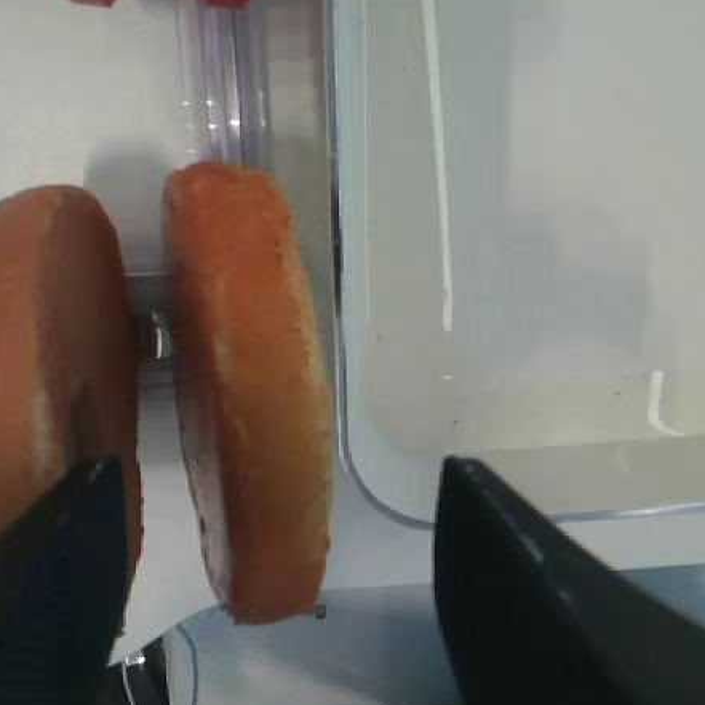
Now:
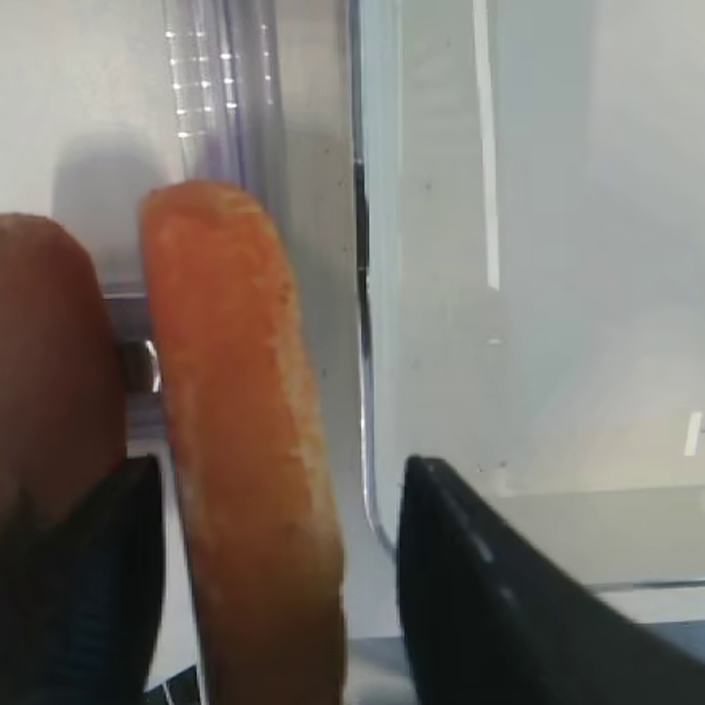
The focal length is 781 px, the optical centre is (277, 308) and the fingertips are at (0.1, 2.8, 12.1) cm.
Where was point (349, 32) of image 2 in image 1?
[326, 57]
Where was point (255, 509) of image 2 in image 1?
[268, 362]
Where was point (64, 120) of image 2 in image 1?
[96, 127]
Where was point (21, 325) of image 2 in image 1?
[80, 263]
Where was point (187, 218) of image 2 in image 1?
[212, 175]
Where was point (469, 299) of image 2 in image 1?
[426, 285]
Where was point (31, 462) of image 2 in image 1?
[86, 368]
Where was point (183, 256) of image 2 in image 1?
[210, 198]
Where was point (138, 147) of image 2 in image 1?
[155, 153]
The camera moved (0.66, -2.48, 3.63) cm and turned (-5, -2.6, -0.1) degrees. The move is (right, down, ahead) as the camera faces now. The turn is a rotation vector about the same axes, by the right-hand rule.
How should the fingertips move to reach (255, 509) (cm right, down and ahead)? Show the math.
In image 1: (268, 362)
Lens distortion: small
With the camera's turn undone = (268, 362) rotated by (5, 2.6, 0.1) degrees = (303, 294)
Disparity in y = 294 - 509 = -215 px
Pixels from centre = 294 - 308 = -14 px
Depth = (focal length * move down - pixels from centre * move ahead) / disparity = (781 * (-2.48) - (-14) * 3.63) / (-215) = (-1936.88 - (-50.82)) / (-215) = -1886.06 / (-215) = 8.8 cm
Right of the camera = (x - centre x) * depth / focal length = (255 - 277) * 8.8 / 781 = -0.2 cm
Down from the camera = (y - centre y) * depth / focal length = (509 - 308) * 8.8 / 781 = 2.3 cm
Offset = (right, down, depth) - fingertips = (-0.2, 2.3, 8.8) - (0.1, 2.8, 12.1) = (-0.3, -0.5, -3.3) cm
Between the fingers? maybe
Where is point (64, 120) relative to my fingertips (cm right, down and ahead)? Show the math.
In image 1: (96, 127)
Lens distortion: small
With the camera's turn undone = (96, 127) rotated by (5, 2.6, 0.1) degrees = (129, 55)
Disparity in x = 129 - 64 = 65 px
Pixels from centre = 129 - 277 = -148 px
Depth = (focal length * move right - pixels from centre * move ahead) / disparity = (781 * 0.66 - (-148) * 3.63) / 65 = (515.46 - (-537.24)) / 65 = 1052.7 / 65 = 16.2 cm
Right of the camera = (x - centre x) * depth / focal length = (64 - 277) * 16.2 / 781 = -4.4 cm
Down from the camera = (y - centre y) * depth / focal length = (120 - 308) * 16.2 / 781 = -3.9 cm
Offset = (right, down, depth) - fingertips = (-4.4, -3.9, 16.2) - (0.1, 2.8, 12.1) = (-4.5, -6.7, 4.1) cm
Between the fingers? no
